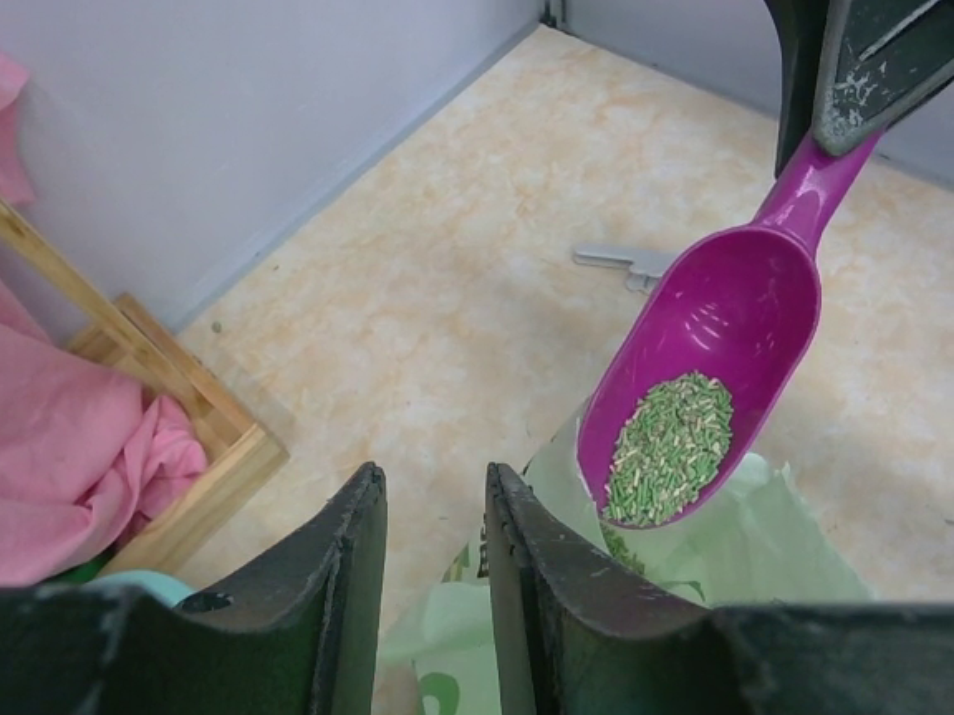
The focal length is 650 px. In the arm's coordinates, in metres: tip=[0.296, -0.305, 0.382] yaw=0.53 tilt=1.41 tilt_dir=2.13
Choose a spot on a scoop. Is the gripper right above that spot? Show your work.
Scoop: at (731, 313)
Going straight down, the gripper lands at: (538, 679)
Error right in the picture ≈ 0.100 m
Error up in the picture ≈ 0.097 m
Picture right, in the arm's axes = (cos(yaw), sin(yaw)) = (cos(0.53), sin(0.53)) = (0.863, 0.506)
Picture up, in the arm's axes = (-sin(yaw), cos(yaw)) = (-0.506, 0.863)
Move = error right * picture right + error up * picture up = 0.100 * (0.863, 0.506) + 0.097 * (-0.506, 0.863) = (0.037, 0.134) m
Target = tip + move = (0.296, -0.305) + (0.037, 0.134) = (0.333, -0.171) m
Length of the move = sqrt(0.037^2 + 0.134^2) = 0.139 m
Lined up (within 0.02 m)? 0.139 >= 0.02, so no
